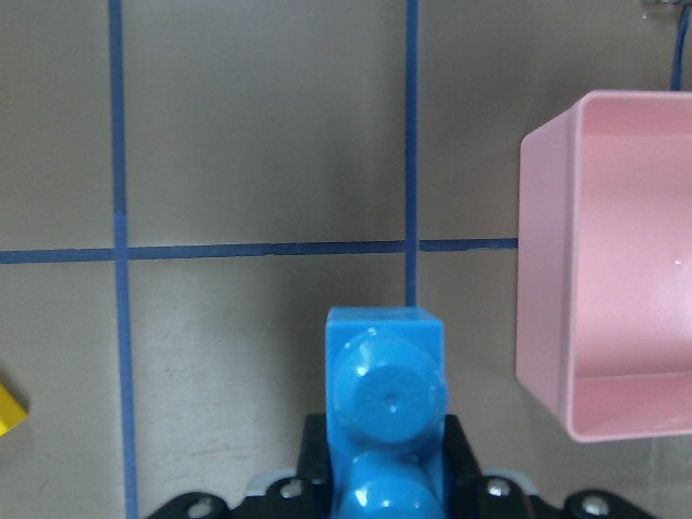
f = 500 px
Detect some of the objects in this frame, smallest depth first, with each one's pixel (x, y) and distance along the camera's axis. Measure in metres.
- yellow block: [12, 413], 0.384 m
- pink plastic bin: [604, 323], 0.454 m

